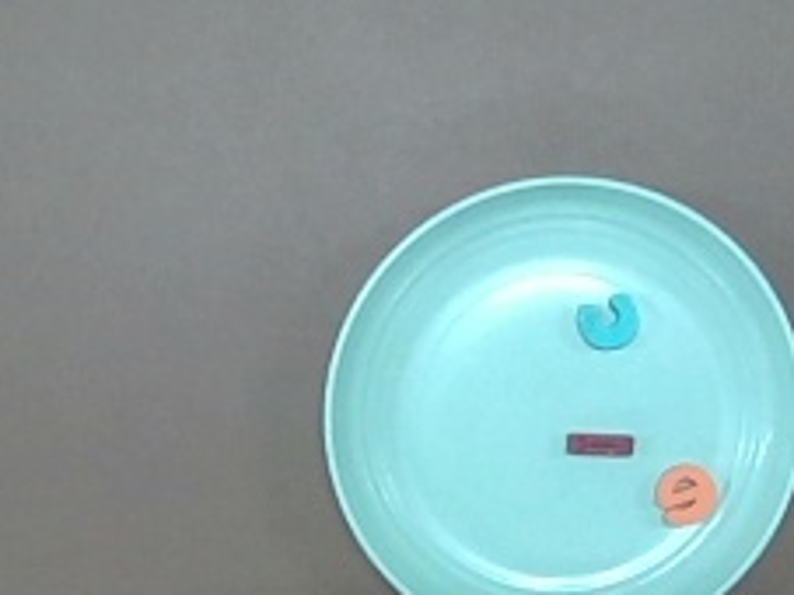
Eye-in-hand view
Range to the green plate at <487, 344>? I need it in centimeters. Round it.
57 cm
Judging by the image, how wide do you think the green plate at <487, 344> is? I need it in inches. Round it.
8 in
